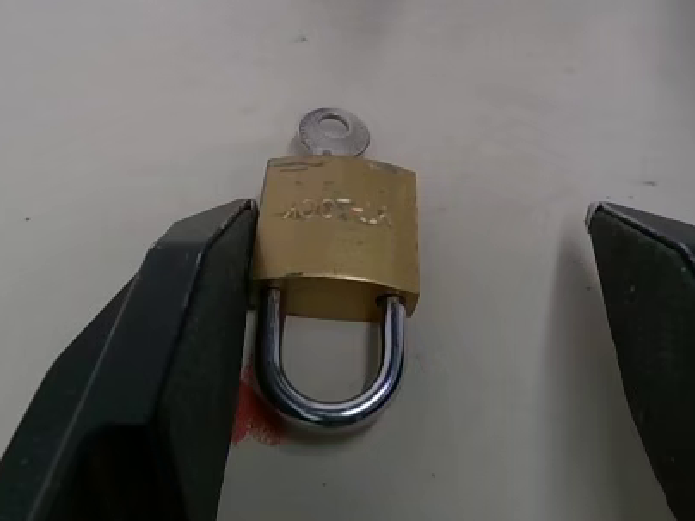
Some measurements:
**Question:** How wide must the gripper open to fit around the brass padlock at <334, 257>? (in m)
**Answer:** About 0.022 m, judging by the image.

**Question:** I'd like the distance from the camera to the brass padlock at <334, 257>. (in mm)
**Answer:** It's 87 mm away.

